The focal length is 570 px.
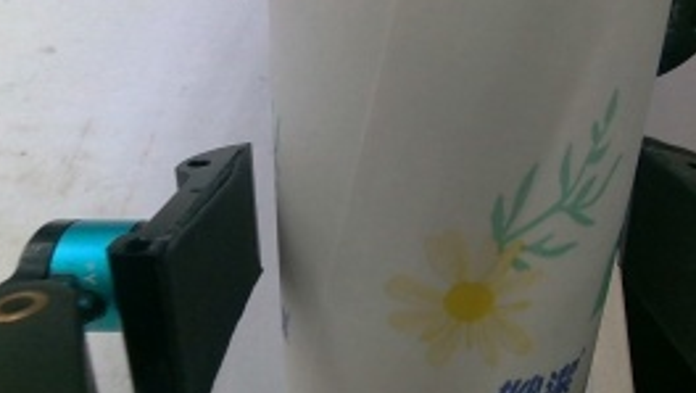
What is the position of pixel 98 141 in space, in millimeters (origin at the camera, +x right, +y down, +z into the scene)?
(-83, -19, 197)

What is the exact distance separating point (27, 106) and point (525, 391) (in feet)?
0.640

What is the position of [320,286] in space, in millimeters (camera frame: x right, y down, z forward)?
(-3, 11, 73)

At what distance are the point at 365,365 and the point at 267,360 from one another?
92mm

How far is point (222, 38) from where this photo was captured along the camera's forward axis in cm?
21.9

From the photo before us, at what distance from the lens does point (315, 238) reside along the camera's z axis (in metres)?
0.072

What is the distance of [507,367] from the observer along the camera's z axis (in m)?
0.071

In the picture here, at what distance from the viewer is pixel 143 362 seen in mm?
74

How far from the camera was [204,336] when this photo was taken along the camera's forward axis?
80mm

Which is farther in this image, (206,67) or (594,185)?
(206,67)

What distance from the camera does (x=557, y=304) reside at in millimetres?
69

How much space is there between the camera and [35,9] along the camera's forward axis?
0.749 feet

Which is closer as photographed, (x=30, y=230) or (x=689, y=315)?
(x=689, y=315)

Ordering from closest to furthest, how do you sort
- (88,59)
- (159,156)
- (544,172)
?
1. (544,172)
2. (159,156)
3. (88,59)

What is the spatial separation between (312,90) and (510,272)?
3.0 cm

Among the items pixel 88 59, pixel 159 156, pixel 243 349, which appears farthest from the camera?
pixel 88 59

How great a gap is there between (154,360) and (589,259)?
55 mm

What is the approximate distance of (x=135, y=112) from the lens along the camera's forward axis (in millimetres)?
203

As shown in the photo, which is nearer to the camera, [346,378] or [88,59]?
[346,378]

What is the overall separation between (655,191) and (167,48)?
0.184 metres

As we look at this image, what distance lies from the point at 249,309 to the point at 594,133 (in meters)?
0.127

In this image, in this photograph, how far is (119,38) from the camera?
220 millimetres

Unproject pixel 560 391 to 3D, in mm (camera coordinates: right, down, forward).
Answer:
(29, 27, 78)
